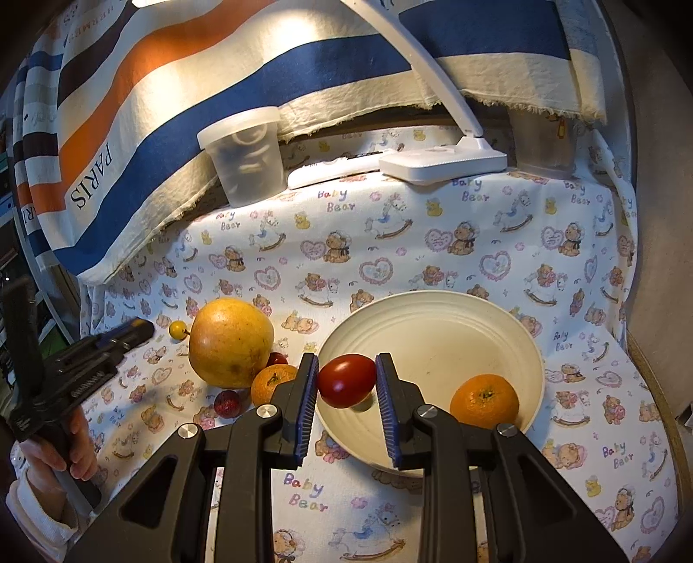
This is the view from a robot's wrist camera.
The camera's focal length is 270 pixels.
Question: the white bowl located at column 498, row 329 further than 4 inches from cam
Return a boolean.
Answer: true

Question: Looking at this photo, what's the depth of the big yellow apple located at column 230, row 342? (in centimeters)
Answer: It's about 19.7 centimeters away.

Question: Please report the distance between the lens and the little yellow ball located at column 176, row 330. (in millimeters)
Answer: The camera is 319 millimeters from the little yellow ball located at column 176, row 330.

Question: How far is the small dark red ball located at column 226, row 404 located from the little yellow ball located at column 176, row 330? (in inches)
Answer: About 7.2 inches, straight-line.

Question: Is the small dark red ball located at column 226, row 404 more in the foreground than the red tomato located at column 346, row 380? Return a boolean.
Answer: false

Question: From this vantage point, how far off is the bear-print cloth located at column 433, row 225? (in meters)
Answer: Maybe 0.245 meters.

